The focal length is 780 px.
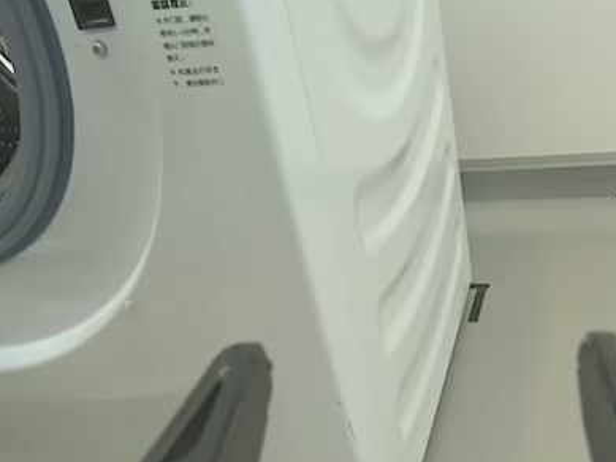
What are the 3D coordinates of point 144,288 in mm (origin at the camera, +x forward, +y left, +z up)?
(510, 100, -37)

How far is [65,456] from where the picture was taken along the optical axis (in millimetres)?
637

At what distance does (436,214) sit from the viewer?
28.76 inches

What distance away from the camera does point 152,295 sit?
512 mm

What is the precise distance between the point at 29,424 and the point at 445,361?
37.8 cm

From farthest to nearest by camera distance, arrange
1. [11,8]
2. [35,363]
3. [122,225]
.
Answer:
[35,363]
[122,225]
[11,8]

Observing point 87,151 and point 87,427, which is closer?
point 87,151

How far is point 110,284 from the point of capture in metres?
0.539

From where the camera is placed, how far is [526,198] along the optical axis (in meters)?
1.091

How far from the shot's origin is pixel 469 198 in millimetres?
1127

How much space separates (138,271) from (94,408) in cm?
14.6

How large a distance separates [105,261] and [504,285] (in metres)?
0.535

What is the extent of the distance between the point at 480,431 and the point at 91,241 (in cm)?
40.4

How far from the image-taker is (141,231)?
50.1 cm

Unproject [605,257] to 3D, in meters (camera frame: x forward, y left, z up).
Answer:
(0.928, -0.368, -0.033)

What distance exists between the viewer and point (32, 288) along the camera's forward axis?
1.879 feet

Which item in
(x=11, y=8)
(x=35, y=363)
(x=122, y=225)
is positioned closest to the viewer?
(x=11, y=8)

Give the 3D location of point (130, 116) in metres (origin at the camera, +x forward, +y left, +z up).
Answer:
(0.462, 0.098, 0.064)

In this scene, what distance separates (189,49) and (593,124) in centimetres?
72.5

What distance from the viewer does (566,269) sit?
922 millimetres

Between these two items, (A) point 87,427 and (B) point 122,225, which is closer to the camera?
(B) point 122,225

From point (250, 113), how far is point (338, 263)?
126 mm
